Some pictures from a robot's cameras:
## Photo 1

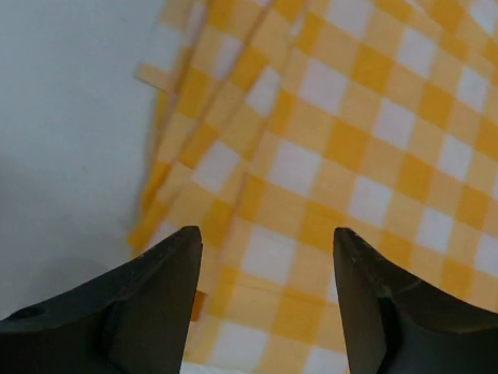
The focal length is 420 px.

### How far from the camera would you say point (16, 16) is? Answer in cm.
20.4 cm

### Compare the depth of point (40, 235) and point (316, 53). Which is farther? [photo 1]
point (316, 53)

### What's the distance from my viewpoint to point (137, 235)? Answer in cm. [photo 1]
21.4 cm

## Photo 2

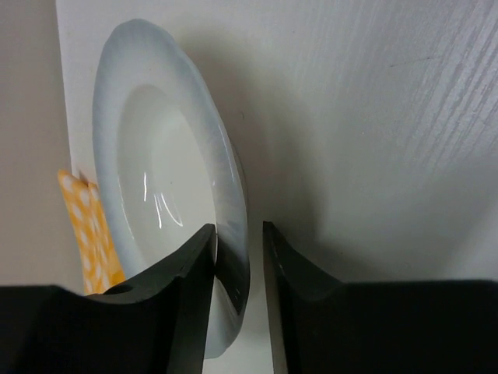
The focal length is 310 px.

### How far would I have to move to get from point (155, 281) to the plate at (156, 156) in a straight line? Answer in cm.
14.6 cm

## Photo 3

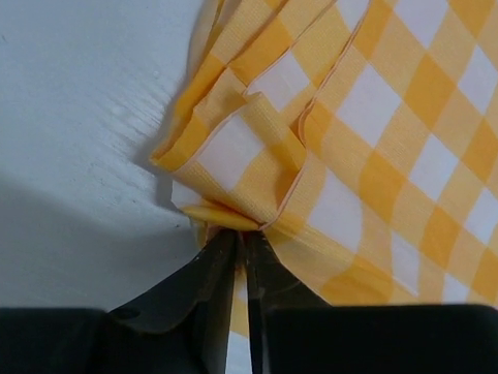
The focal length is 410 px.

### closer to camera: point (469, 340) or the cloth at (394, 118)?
point (469, 340)

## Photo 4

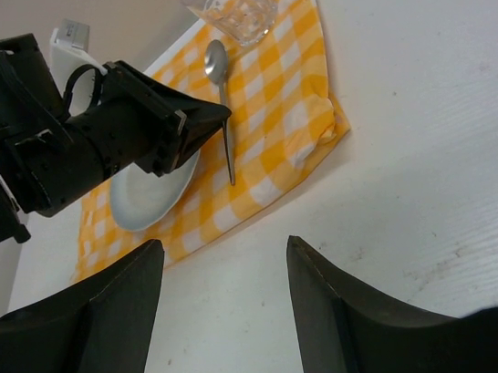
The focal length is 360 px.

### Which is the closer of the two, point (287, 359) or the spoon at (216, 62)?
point (287, 359)

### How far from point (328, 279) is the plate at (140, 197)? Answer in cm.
39.0 cm

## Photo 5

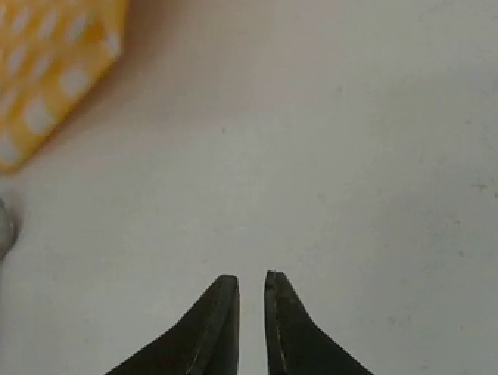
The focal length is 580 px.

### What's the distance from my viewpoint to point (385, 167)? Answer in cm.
30.0 cm

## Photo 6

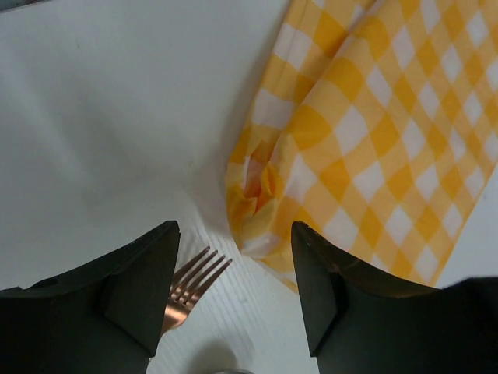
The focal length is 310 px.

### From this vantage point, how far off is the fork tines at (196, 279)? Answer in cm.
19.6 cm

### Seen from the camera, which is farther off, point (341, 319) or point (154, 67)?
point (154, 67)

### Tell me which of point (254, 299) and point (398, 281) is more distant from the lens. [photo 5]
point (254, 299)

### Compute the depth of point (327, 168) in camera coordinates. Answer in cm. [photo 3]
15.8 cm

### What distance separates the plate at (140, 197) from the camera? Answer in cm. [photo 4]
45.2 cm

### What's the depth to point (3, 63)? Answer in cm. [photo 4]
22.1 cm

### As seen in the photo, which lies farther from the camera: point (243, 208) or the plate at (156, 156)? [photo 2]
the plate at (156, 156)

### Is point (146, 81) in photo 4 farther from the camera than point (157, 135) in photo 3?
yes

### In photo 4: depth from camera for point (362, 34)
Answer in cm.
33.6 cm

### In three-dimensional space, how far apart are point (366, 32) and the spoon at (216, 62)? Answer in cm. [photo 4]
17.8 cm

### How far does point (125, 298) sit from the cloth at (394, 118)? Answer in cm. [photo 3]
13.0 cm

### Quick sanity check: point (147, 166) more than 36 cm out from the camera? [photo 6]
no

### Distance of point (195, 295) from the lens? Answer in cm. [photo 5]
34.1 cm

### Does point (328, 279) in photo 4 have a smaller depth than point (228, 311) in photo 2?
yes

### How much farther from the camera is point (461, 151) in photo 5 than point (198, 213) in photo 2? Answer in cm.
8.9 cm

